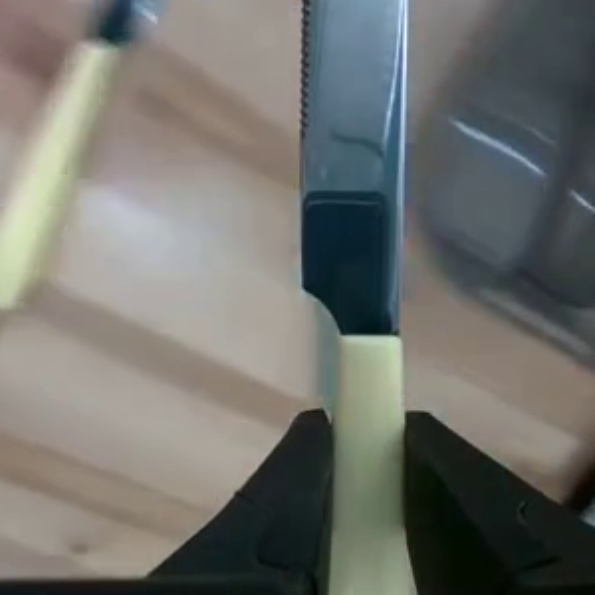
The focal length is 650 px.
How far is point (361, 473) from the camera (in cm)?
9.5
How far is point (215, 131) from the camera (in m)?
0.253
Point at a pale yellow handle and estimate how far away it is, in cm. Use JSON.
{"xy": [46, 175], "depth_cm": 24.8}
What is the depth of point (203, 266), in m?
0.272
